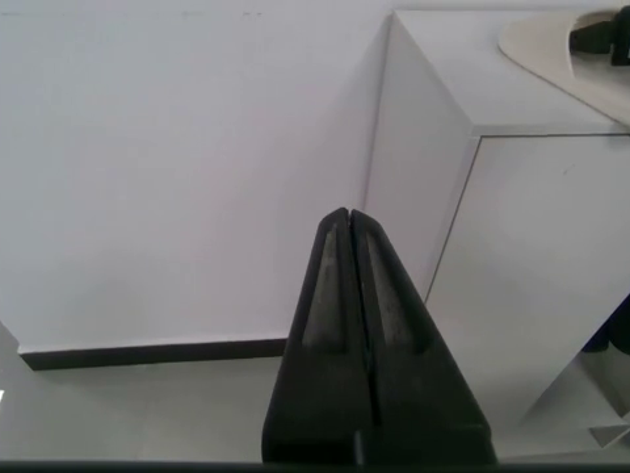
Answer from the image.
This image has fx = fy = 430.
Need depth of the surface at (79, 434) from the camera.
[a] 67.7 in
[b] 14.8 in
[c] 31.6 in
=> c
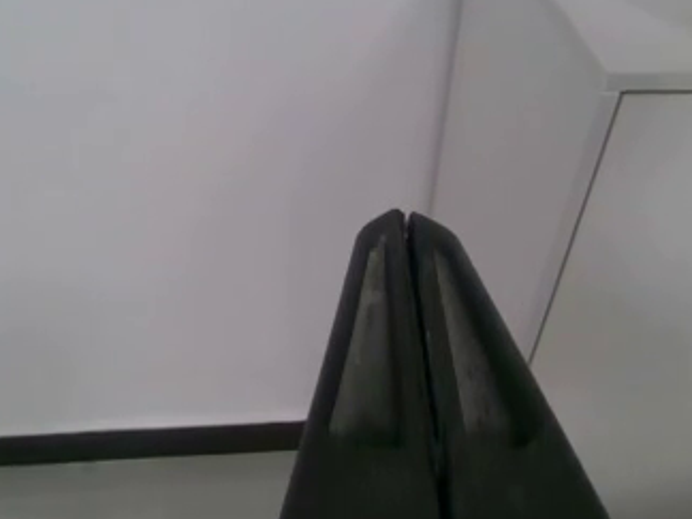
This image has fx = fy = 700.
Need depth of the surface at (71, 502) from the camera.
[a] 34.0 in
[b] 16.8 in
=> a
